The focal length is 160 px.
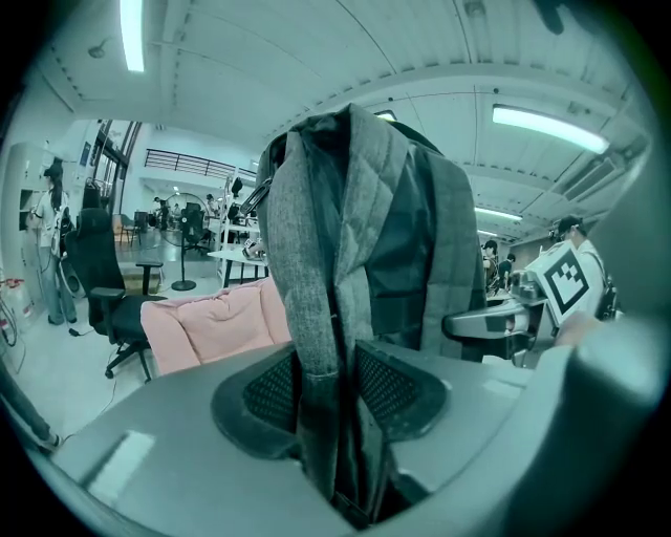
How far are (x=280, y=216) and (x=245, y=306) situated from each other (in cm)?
67.4

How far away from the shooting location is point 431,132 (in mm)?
1637

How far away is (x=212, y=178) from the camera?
3560 millimetres

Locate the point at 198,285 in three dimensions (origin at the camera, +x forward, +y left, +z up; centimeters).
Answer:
(209.4, 214.0, -32.3)

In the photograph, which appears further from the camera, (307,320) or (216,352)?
(216,352)

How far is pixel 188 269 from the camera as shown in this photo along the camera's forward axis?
2.281 meters

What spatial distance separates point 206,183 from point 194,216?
6.930 feet

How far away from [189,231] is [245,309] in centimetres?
296.1

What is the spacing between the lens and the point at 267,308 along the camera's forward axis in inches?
27.87

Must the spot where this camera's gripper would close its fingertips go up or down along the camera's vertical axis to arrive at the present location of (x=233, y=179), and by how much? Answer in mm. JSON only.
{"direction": "up", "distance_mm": 1360}

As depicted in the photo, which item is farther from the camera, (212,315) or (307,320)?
(212,315)

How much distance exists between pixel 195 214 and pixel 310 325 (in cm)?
350.9

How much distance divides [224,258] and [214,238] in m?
2.140

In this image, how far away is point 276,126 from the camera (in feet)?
7.149

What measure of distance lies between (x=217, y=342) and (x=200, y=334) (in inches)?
2.96

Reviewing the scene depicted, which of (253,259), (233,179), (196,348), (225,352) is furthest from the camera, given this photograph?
(233,179)

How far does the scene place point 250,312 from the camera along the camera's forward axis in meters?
0.645

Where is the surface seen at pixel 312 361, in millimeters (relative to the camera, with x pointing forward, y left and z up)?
(93, 12, -62)

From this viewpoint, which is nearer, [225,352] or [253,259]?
[225,352]

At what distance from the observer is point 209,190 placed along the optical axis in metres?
3.521

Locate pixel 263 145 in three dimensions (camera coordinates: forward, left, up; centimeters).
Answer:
(261.6, 138.9, 245.7)

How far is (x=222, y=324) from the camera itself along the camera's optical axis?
51.1cm

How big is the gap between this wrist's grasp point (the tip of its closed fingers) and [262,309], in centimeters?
70.2

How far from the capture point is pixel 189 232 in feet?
7.621

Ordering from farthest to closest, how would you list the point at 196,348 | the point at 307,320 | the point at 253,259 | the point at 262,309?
the point at 253,259
the point at 262,309
the point at 196,348
the point at 307,320

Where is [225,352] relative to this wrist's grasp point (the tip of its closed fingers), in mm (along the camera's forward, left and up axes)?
(398, 425, -291)
